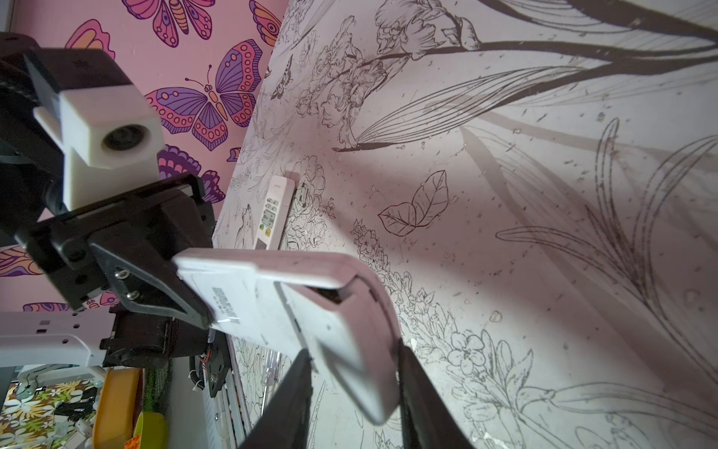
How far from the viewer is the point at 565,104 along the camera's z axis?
0.14 m

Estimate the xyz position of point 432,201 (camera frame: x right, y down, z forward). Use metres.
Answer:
(0.058, -0.011, 0.183)

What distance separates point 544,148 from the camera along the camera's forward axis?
0.14 m

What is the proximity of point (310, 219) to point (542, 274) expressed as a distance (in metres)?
0.23

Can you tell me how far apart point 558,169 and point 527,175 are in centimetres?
1.4

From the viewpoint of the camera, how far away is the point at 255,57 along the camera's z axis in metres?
0.61

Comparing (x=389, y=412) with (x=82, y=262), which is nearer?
(x=389, y=412)

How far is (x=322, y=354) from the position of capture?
0.10m

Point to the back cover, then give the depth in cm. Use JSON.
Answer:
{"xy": [342, 342], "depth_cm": 8.8}

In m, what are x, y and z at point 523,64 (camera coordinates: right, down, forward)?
(0.105, -0.088, 0.155)

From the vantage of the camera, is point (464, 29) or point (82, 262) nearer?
point (82, 262)

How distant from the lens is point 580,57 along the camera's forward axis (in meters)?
0.13

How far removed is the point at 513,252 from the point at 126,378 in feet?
3.04

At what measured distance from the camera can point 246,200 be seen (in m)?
0.50

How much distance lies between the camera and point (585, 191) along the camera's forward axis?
0.12 meters

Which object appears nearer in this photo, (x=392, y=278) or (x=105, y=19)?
(x=392, y=278)

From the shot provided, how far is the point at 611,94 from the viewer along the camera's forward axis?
121 millimetres
